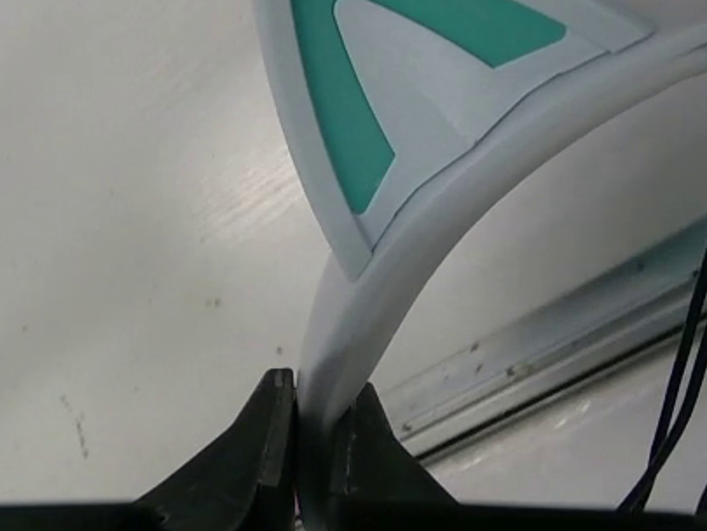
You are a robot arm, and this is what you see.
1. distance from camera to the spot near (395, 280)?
10.3 cm
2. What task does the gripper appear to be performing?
Gripping a curved white object
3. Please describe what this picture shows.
A black two-fingered gripper holds a curved white item with teal panels above a pale, slightly marked surface, with dark cables at the right.
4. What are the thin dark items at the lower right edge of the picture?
Black cables
